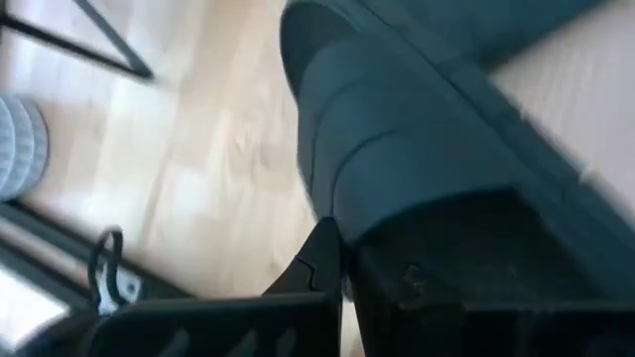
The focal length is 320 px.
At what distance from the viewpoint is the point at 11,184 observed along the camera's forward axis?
1.259ft

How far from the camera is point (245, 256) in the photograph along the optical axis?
0.31m

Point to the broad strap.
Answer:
[398, 129]

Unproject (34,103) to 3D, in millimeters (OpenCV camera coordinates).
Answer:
(-365, -99, 406)

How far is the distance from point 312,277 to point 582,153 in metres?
0.24

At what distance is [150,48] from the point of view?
34.7cm

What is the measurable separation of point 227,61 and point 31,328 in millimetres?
423

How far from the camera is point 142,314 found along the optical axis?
0.115ft

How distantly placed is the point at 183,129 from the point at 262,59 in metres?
0.11

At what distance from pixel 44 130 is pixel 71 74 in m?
0.08

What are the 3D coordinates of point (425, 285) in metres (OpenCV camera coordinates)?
(0.021, 0.021, 0.064)

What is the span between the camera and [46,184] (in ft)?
1.31

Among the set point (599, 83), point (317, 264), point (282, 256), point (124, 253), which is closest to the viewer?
point (317, 264)

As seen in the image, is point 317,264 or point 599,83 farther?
point 599,83

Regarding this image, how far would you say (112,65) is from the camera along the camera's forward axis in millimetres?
364

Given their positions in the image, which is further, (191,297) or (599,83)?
(191,297)

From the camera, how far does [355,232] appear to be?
0.09 meters

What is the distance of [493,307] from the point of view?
0.116 ft
